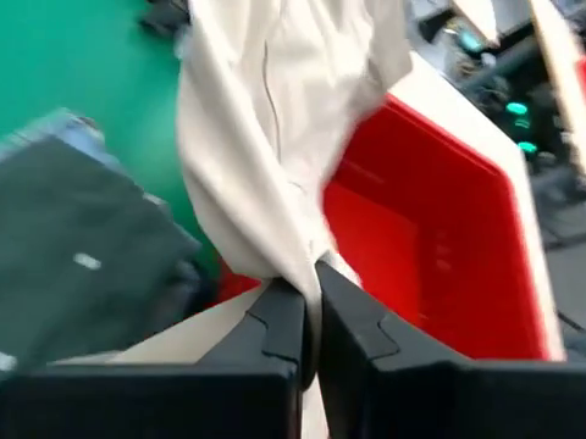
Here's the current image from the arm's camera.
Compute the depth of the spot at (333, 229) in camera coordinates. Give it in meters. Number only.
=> 0.693
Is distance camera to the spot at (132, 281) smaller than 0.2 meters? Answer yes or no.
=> No
